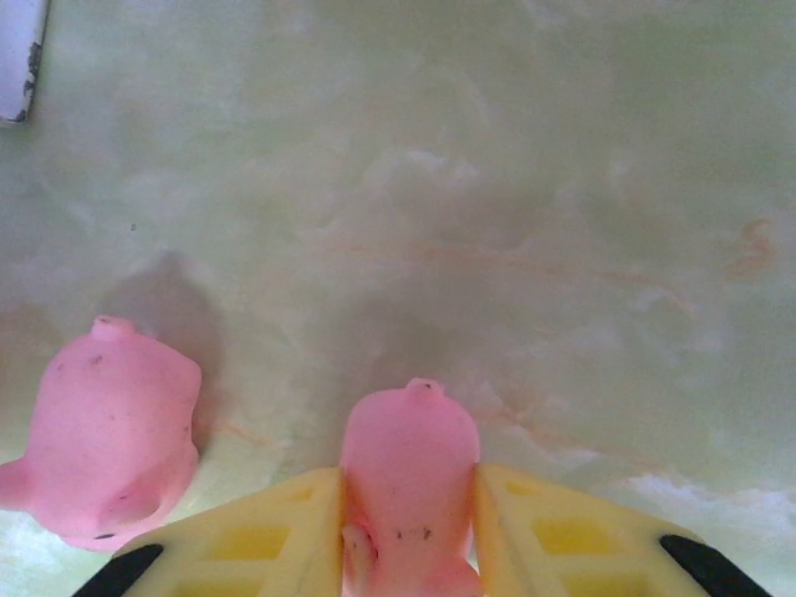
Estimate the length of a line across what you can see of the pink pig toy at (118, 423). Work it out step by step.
Actual span ≈ 4.1 cm
Edges: (61, 538), (159, 342)
Span in the image = √((159 - 61)² + (538 - 342)²) = 219 px
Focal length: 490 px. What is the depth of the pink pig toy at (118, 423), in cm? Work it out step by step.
Distance = focal length × actual span / span in the image = 490 × 4.1 / 219 = 9.2 cm
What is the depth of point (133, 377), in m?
0.09
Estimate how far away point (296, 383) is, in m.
0.11
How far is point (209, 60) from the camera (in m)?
0.12
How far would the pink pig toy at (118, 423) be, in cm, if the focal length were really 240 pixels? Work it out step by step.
Distance = focal length × actual span / span in the image = 240 × 4.1 / 219 = 4.5 cm
